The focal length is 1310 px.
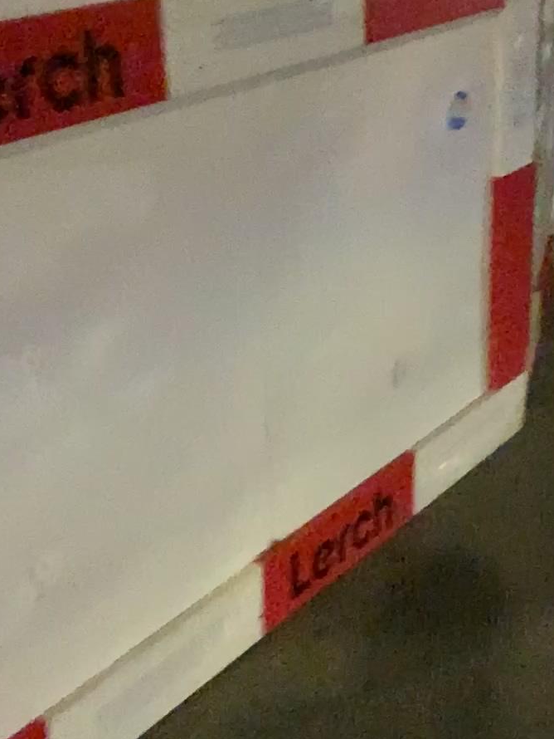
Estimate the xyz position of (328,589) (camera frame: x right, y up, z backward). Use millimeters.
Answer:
(52, -216, -1312)

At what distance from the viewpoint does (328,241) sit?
1.30 metres

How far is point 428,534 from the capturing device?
1.32m

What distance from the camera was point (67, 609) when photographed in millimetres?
1272

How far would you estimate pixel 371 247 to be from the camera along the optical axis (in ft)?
4.23

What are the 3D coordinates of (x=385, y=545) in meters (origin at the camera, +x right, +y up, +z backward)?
(0.11, -0.17, -1.31)

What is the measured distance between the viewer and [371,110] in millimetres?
1318

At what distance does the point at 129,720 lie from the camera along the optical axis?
1279mm

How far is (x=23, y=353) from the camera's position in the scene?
1.34 m

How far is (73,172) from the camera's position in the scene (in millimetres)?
1736

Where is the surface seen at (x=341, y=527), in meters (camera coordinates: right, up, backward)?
(0.06, -0.15, -1.30)

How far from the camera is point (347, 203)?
4.27 feet
